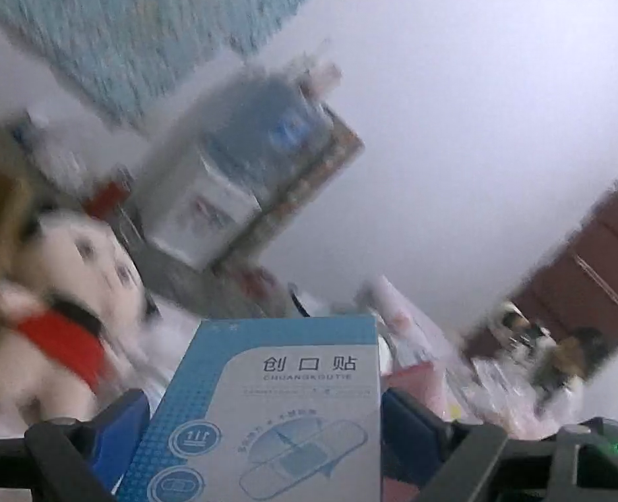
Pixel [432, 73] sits 205.0 centimetres from the camera.
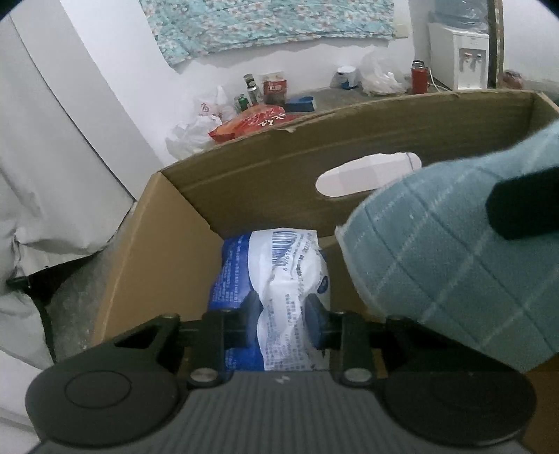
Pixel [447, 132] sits 14.8 centimetres from the camera.
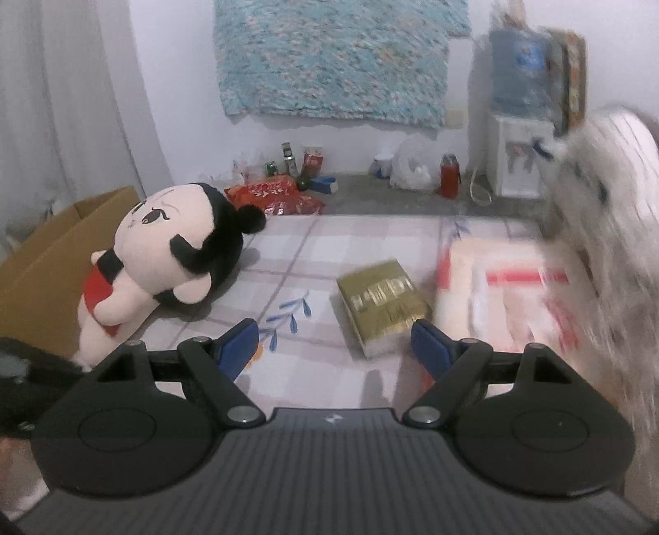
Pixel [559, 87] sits 97.9 centimetres from the camera.
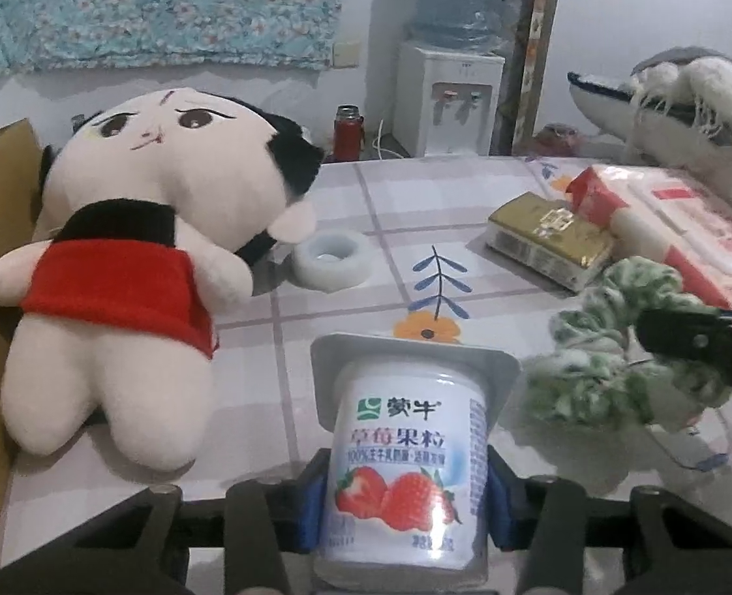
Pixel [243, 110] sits 24.5 centimetres from the camera.
